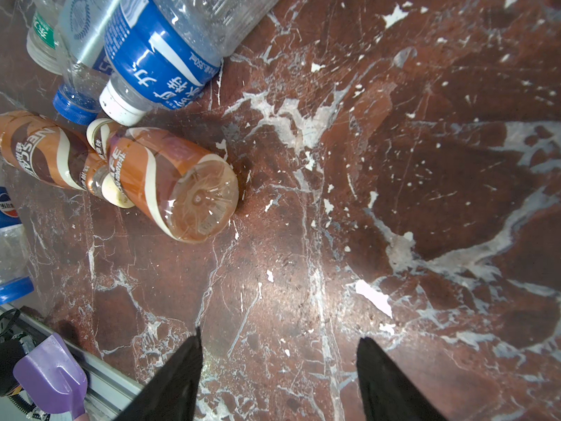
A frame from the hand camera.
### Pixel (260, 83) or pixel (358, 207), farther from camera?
pixel (260, 83)

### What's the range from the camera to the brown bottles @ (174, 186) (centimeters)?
13.2 centimetres

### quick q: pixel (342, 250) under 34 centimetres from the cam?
yes

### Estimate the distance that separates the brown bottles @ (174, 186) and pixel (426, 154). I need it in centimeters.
14.4 centimetres

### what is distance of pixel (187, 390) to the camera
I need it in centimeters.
7.9 centimetres

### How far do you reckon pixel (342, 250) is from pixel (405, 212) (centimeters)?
4.4 centimetres

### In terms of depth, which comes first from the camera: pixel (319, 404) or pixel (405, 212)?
pixel (405, 212)

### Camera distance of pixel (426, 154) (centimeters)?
13.7 centimetres

